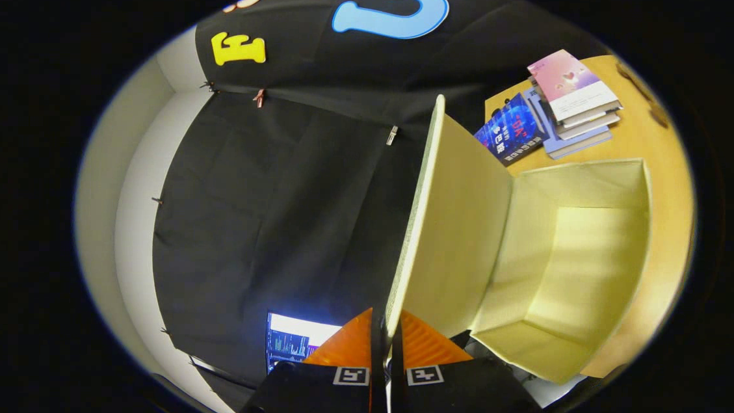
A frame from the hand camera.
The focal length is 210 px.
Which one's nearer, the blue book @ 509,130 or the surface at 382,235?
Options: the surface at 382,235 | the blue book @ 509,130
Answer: the blue book @ 509,130
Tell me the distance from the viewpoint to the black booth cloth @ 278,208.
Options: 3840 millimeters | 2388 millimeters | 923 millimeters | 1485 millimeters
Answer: 923 millimeters
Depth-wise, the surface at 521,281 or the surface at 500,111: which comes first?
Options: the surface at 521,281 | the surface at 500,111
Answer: the surface at 521,281
